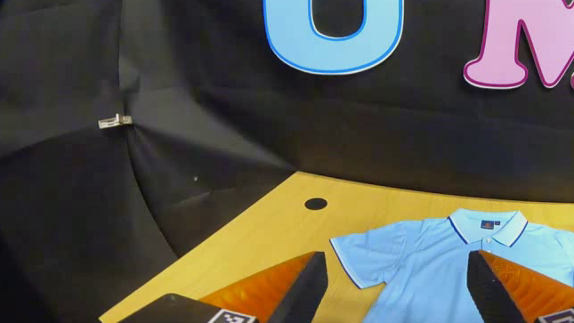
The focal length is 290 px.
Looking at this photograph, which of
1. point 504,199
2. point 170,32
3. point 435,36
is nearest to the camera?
point 435,36

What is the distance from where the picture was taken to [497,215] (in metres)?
0.466

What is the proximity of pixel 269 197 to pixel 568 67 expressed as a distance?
72.6 centimetres

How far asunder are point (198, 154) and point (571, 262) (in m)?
0.916

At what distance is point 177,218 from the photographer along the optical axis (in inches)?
32.21

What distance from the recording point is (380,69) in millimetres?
474

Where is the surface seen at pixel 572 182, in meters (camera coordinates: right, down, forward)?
(0.585, 0.080, 0.375)

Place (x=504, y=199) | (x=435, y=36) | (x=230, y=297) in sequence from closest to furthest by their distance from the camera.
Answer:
(x=230, y=297), (x=435, y=36), (x=504, y=199)

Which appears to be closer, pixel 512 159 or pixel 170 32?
pixel 512 159

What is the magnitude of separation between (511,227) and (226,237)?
58.6 centimetres

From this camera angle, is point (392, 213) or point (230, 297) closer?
point (230, 297)

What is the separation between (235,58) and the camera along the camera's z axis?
63.9 cm

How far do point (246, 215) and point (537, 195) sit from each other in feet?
2.208

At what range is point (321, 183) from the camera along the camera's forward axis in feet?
2.452

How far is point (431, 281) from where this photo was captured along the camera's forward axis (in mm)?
378

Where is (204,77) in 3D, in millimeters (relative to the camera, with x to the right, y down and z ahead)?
(-237, -236, 719)

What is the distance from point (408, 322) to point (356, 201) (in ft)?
1.178

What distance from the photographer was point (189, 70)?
727 mm

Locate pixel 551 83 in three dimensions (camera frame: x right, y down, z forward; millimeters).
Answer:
(435, -146, 307)

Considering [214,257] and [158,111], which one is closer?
[214,257]

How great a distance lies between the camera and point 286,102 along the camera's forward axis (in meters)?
0.639

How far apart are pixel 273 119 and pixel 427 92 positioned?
373 mm

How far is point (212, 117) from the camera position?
76.8cm
